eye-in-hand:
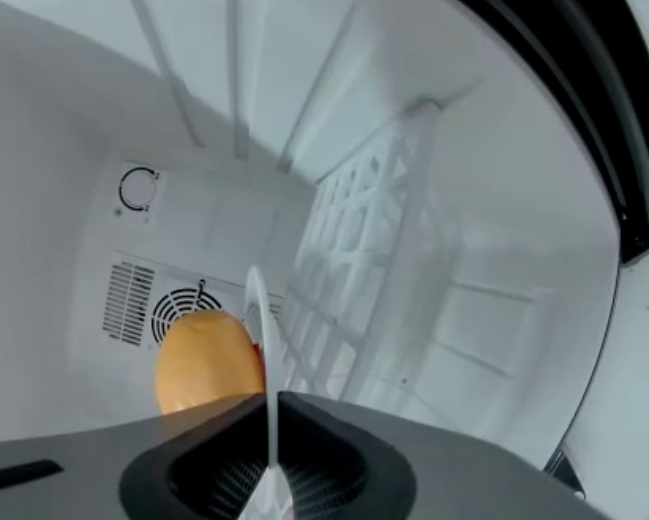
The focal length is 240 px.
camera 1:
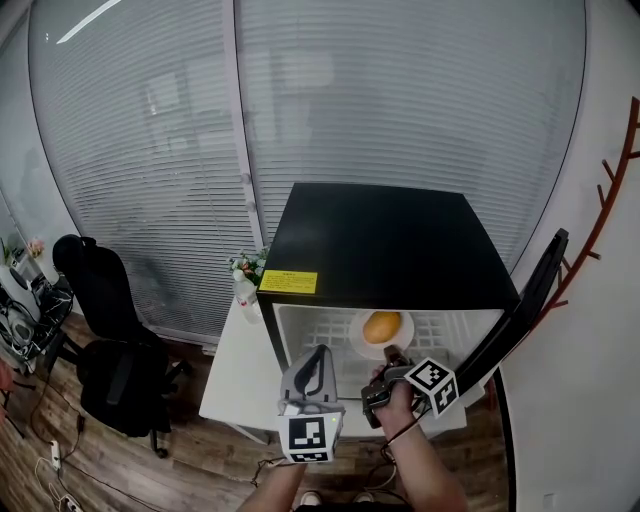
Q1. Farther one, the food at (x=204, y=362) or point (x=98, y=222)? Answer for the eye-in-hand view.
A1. Point (x=98, y=222).

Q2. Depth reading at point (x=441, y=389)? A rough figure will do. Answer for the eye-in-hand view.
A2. 21 centimeters.

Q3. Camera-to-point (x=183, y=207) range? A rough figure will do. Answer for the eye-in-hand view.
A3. 21 centimeters.

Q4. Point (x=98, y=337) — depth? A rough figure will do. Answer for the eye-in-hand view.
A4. 18 centimeters.

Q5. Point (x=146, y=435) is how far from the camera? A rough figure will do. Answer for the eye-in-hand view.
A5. 5 centimeters.

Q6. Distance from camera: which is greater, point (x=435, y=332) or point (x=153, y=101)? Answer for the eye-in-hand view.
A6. Point (x=435, y=332).

